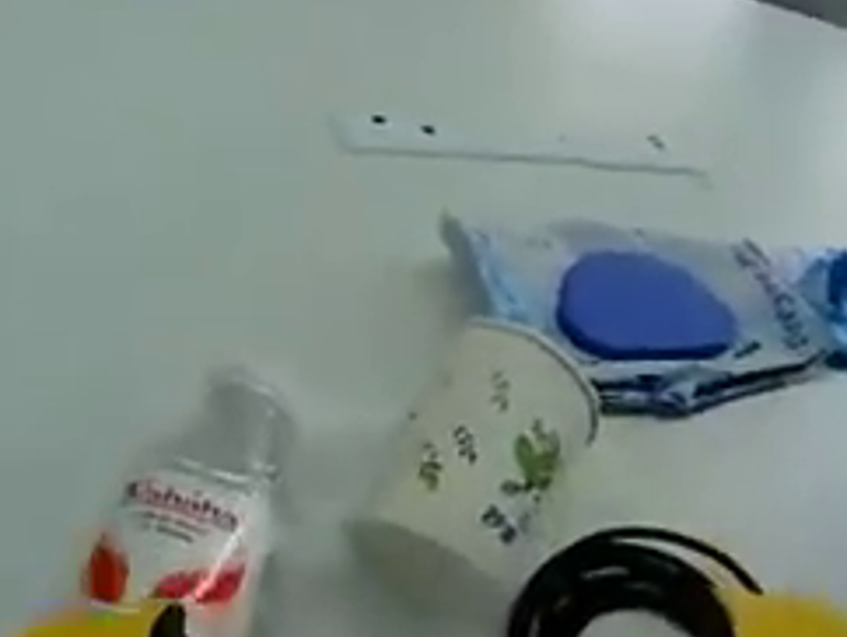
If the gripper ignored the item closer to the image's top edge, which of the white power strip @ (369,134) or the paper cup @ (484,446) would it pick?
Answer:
the paper cup
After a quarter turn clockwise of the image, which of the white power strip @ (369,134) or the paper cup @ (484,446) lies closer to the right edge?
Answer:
the white power strip
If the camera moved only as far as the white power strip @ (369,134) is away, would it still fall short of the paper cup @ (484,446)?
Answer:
no
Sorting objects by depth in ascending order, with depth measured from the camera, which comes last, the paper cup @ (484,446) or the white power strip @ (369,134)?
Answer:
the white power strip
